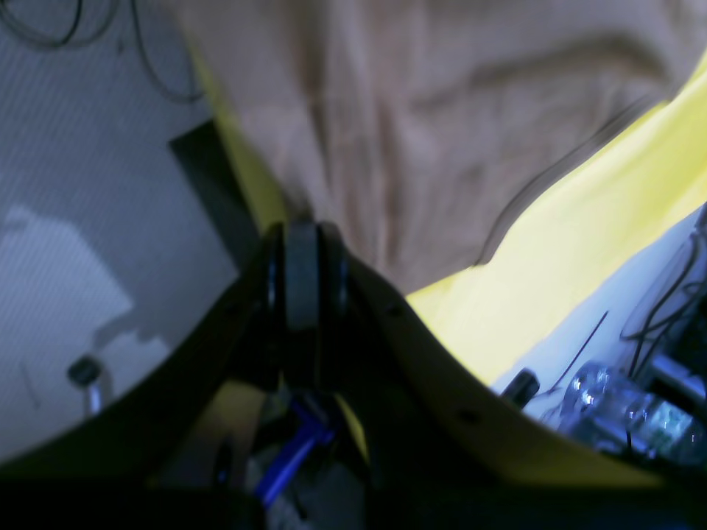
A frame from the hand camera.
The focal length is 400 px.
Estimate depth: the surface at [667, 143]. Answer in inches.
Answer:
The depth is 15.7 in.
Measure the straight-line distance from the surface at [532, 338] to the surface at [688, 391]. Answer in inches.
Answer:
The distance is about 34.5 in.
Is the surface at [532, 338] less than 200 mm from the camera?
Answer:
no
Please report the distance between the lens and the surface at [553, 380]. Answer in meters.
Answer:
0.547 m from the camera.
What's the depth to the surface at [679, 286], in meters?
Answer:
The camera is 0.784 m from the surface at [679, 286].
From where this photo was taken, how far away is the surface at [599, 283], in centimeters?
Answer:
Depth: 47.4 cm.
